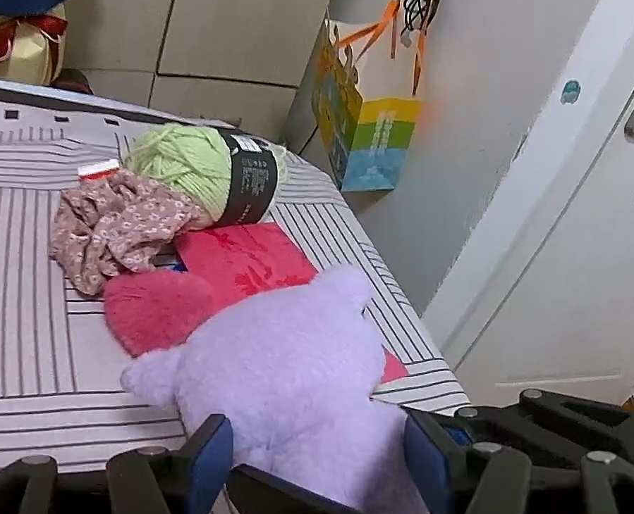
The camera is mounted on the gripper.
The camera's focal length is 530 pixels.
What's the z-distance of point <532, 204> from the camera (centimetres)? A rough figure will do. Number only. 75
Is point <209, 111> less than 70 centimetres from the camera? True or false? False.
How far does the camera sit from point <49, 280> (centimetres)? A rough figure will do. Number only. 32
How far does point <598, 44> lie from the point of view of this shot (centimetres)? A rough figure will do. Number only. 59
is point <337, 45> behind point <257, 133> depth-wise
True or false? False.
what is distance of point <46, 318> to the camera
Give it in centimetres. A rough figure will do. Number only. 29
